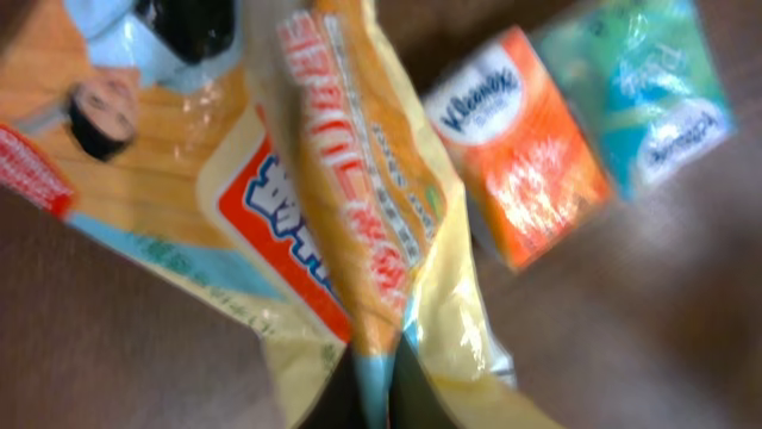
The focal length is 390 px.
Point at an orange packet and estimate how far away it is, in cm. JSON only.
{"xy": [498, 113], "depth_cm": 13.2}
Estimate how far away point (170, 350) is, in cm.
17.2
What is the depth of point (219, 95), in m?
0.14
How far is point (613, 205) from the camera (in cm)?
18.2
